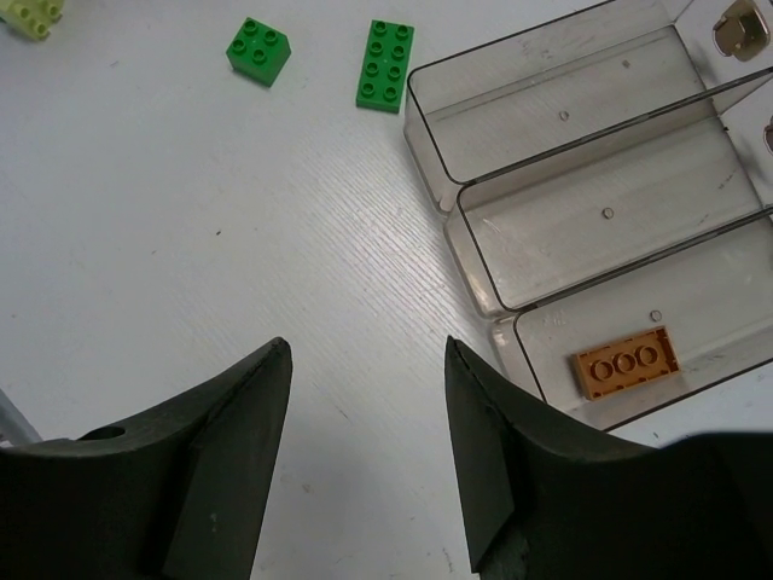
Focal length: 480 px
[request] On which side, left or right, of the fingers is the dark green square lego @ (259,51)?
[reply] For the dark green square lego @ (259,51), it's left.
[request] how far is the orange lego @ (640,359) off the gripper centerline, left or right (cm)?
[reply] For the orange lego @ (640,359): 17.2 centimeters to the right.
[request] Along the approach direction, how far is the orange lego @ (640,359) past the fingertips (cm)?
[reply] I'd say 8.2 centimeters.
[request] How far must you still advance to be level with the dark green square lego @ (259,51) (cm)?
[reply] Around 25.3 centimeters to go.
